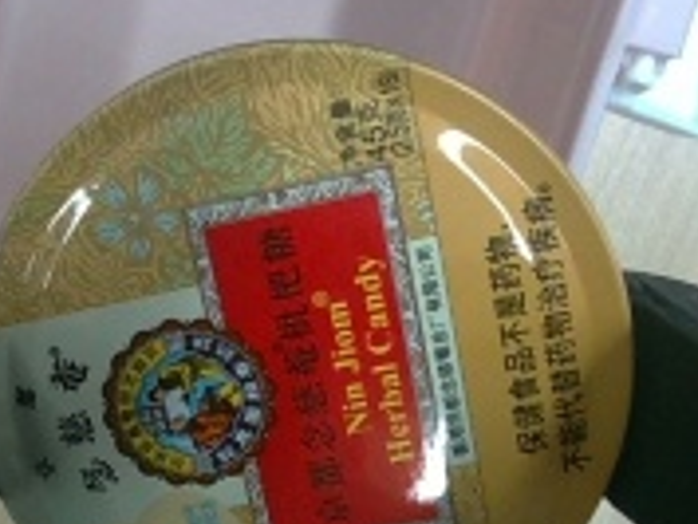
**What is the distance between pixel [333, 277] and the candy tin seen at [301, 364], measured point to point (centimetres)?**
Roughly 0.9 cm in a straight line.

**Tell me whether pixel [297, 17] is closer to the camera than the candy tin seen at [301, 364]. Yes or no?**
No.

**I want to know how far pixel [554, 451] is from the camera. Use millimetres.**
Looks like 94 mm.

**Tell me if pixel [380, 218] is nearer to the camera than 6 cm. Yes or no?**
No.

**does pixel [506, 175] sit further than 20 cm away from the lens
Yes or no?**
No.

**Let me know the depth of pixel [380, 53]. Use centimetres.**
About 8.6 cm from the camera.

